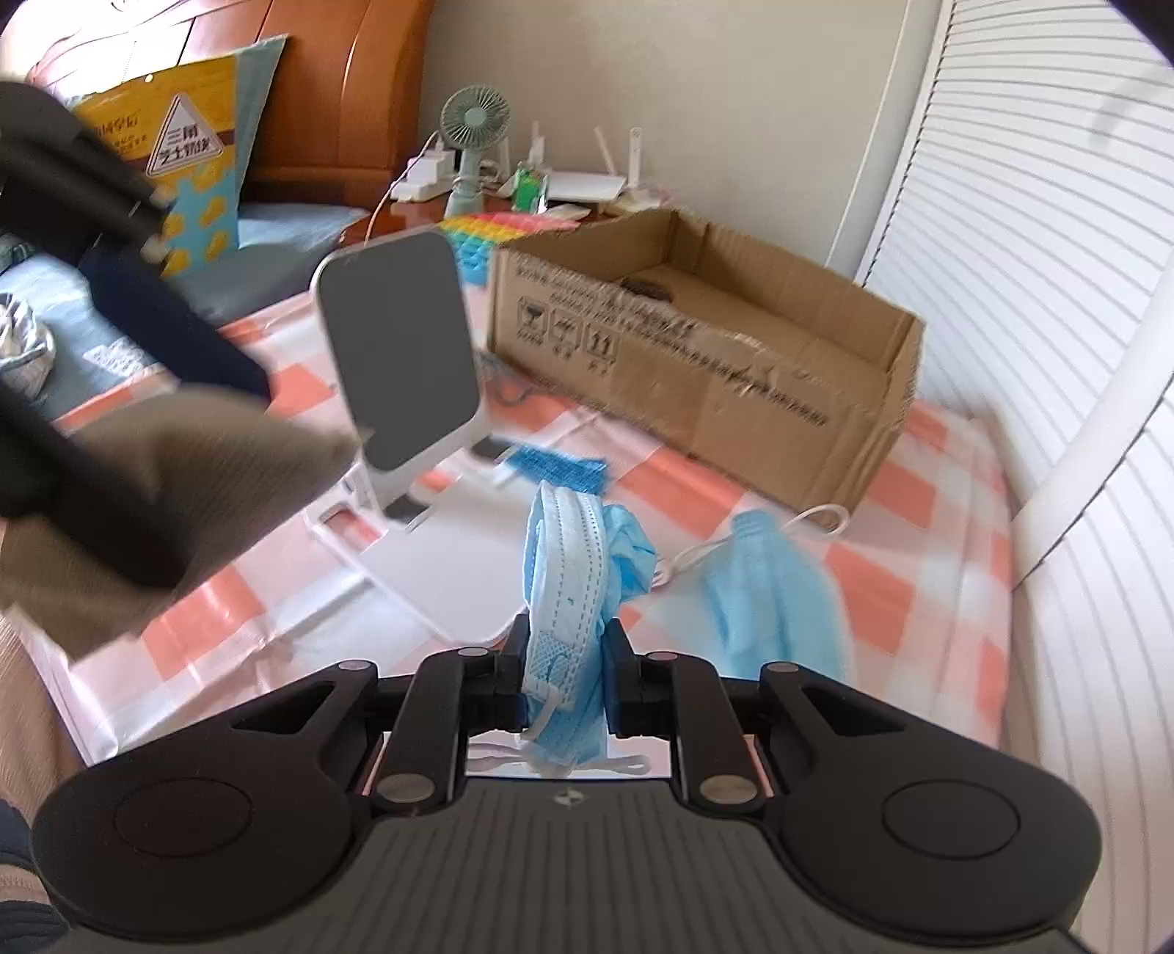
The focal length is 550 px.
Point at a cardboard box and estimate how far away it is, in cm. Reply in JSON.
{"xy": [772, 369], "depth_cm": 24.4}
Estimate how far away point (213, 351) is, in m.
0.10
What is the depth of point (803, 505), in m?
0.28
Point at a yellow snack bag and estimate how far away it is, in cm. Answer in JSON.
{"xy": [177, 157], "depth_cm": 47.2}
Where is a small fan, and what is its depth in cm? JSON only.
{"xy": [475, 117], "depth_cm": 62.8}
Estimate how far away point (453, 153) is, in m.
0.77
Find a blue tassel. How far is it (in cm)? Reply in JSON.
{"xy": [552, 465], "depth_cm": 28.0}
